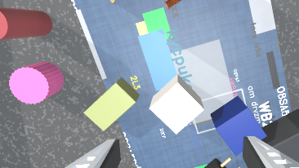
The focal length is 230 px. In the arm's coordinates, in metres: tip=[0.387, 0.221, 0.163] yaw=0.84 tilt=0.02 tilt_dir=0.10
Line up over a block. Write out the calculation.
Block: pixel (176, 104)
Going straight down, the gripper lands at: (179, 103)
Error right in the picture ≈ -0.003 m
Error up in the picture ≈ -0.001 m
Picture right, in the arm's axes = (cos(yaw), sin(yaw)) = (cos(0.84), sin(0.84)) = (0.667, 0.745)
Picture up, in the arm's axes = (-sin(yaw), cos(yaw)) = (-0.745, 0.667)
Move = error right × picture right + error up × picture up = -0.003 × (0.667, 0.745) + (-0.001) × (-0.745, 0.667) = (-0.001, -0.003) m
Target = tip + move = (0.387, 0.221) + (-0.001, -0.003) = (0.386, 0.218) m
Distance to move = √((-0.001)² + (-0.003)²) = 0.003 m
Lined up before the move (within 0.02 m)? 0.003 < 0.02, so yes
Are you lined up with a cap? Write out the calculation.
Cap: pixel (36, 82)
Going straight down, the gripper lands at: (179, 103)
Error right in the picture ≈ -0.143 m
Error up in the picture ≈ 0.022 m
Picture right, in the arm's axes = (cos(yaw), sin(yaw)) = (cos(0.84), sin(0.84)) = (0.667, 0.745)
Picture up, in the arm's axes = (-sin(yaw), cos(yaw)) = (-0.745, 0.667)
Move = error right × picture right + error up × picture up = -0.143 × (0.667, 0.745) + 0.022 × (-0.745, 0.667) = (-0.112, -0.092) m
Target = tip + move = (0.387, 0.221) + (-0.112, -0.092) = (0.275, 0.129) m
Distance to move = √((-0.112)² + (-0.092)²) = 0.145 m
Lined up (within 0.02 m)? 0.145 ≥ 0.02, so no
